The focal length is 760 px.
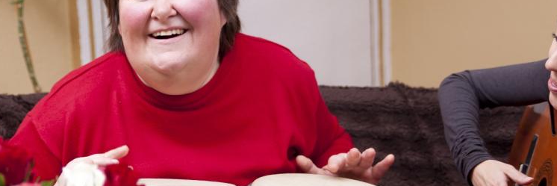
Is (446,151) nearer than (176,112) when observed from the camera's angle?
No

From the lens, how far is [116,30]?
165cm

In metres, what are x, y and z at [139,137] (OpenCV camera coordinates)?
(-0.28, 0.09, 1.56)

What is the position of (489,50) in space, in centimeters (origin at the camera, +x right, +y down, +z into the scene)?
(84, -17, 298)

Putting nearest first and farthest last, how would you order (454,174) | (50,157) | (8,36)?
(50,157) → (454,174) → (8,36)

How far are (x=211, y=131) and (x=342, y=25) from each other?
1.84 metres

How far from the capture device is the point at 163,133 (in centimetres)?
157

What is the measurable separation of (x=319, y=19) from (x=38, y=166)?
201 centimetres

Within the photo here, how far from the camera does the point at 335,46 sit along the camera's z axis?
11.0ft

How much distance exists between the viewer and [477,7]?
300 centimetres

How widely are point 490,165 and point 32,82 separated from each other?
202 centimetres

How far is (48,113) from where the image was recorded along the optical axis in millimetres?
1519

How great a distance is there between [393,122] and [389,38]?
1133mm

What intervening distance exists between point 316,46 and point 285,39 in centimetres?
14

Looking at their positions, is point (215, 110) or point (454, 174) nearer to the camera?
point (215, 110)

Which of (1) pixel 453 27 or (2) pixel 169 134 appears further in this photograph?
(1) pixel 453 27

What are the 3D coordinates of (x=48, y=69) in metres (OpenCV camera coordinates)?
(-0.94, -0.10, 3.16)

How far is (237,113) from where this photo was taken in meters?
1.63

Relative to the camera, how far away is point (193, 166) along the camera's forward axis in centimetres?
155

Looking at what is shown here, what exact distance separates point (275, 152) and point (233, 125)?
0.35 ft

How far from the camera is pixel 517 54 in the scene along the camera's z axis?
2.89 meters

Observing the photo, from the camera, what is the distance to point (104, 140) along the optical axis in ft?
5.09

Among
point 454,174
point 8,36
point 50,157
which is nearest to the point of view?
point 50,157
